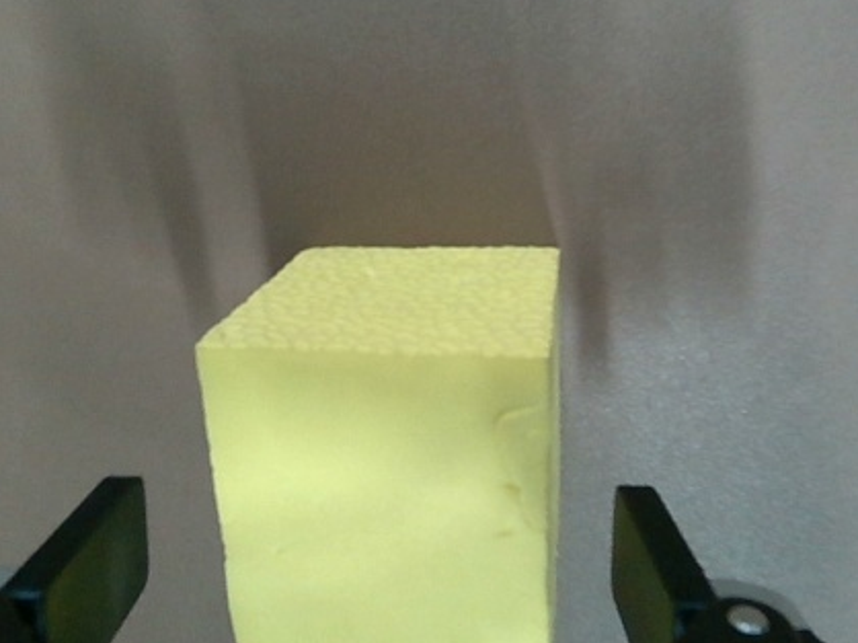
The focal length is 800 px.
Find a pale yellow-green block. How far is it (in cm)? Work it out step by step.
Position in the image: (380, 385)
Edge pixels: (212, 464), (557, 464)
Span in pixels = 557 − 212 = 345 px
Physical span ≈ 5.9 cm
Distance from the camera = focal length × physical span ÷ span in pixels = 800 × 5.9 ÷ 345 = 13.7 cm
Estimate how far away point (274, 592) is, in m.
0.141
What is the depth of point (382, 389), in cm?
12.8
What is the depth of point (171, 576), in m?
0.219
